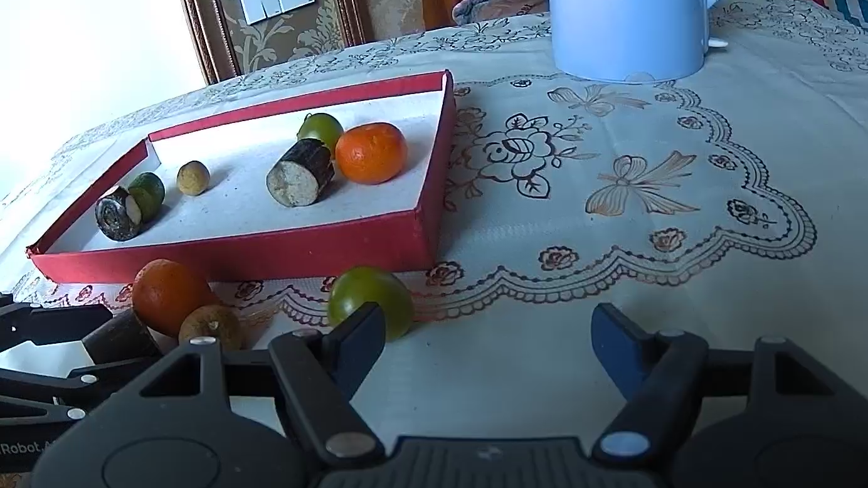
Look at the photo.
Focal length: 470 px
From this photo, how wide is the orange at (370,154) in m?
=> Maybe 0.045 meters.
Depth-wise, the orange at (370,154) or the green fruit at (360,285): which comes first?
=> The green fruit sits closer.
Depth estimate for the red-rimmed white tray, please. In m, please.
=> 0.204 meters, roughly.
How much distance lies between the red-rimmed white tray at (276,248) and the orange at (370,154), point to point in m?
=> I'd say 0.087 meters.
